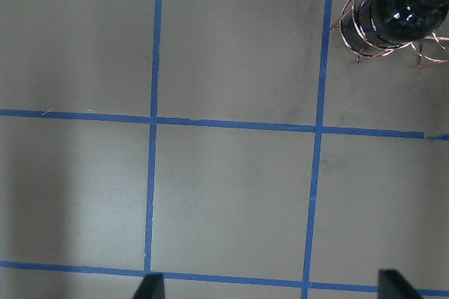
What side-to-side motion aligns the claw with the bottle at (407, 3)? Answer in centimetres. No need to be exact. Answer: 14 cm right.
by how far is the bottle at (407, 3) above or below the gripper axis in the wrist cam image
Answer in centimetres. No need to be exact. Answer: 18 cm up.
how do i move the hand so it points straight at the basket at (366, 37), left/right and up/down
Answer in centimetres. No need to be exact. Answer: 13 cm right, 16 cm up.
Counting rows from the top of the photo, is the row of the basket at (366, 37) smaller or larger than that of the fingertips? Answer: Smaller.
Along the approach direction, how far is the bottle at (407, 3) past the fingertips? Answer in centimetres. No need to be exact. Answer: About 18 cm.
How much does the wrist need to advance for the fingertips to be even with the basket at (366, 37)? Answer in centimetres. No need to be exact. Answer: About 25 cm.
